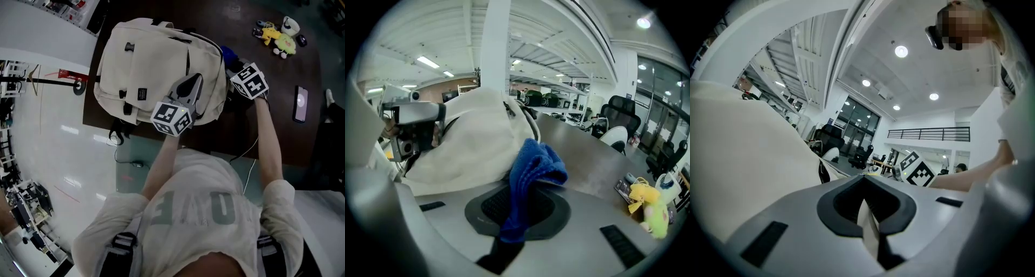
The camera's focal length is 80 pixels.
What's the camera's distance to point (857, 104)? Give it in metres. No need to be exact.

6.4

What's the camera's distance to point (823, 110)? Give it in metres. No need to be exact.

5.0

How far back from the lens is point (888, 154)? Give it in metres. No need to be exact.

7.2

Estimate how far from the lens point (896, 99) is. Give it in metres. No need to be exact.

5.9

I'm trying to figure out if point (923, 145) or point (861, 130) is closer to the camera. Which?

point (923, 145)

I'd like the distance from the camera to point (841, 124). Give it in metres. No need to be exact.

5.8

